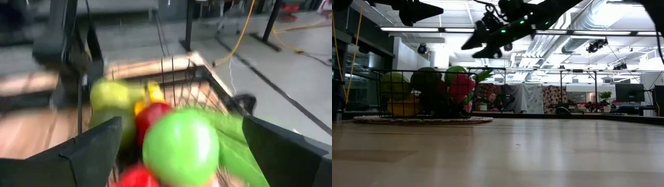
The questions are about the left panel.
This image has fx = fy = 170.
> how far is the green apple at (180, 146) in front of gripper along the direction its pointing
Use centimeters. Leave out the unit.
2.7
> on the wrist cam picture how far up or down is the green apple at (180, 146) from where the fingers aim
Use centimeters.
down: 4.1
